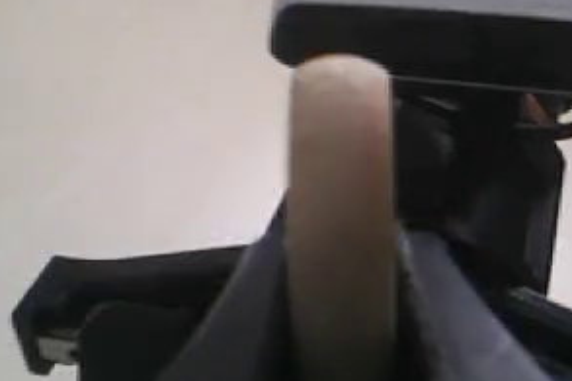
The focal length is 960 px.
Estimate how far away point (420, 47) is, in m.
0.198
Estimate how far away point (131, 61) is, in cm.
66.1
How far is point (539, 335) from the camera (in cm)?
18.4
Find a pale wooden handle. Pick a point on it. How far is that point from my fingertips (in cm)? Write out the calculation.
Where the fingertips would meet: pixel (345, 306), depth ≈ 12.0 cm
Pale wooden handle: pixel (340, 194), depth ≈ 8.9 cm
Forward = object depth − fingertip depth = 8.9 − 12.0 = -3.1 cm
Right of the fingertips ≈ -0.1 cm
Down from the fingertips ≈ -1.9 cm
Straight-line distance = √(forward² + right² + down²) = √((-3.1)² + (-0.1)² + (-1.9)²) = 3.6 cm
